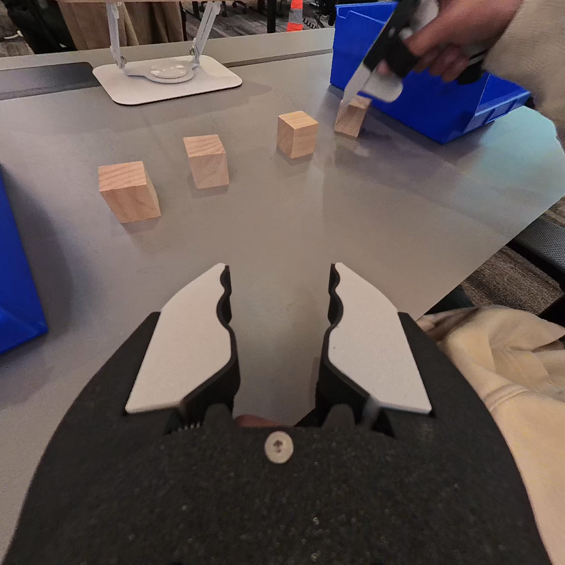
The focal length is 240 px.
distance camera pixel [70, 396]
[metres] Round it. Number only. 0.16
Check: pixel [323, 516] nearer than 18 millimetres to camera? No
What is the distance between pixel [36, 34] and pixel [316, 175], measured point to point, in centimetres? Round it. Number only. 179
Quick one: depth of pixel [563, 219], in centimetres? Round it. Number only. 148
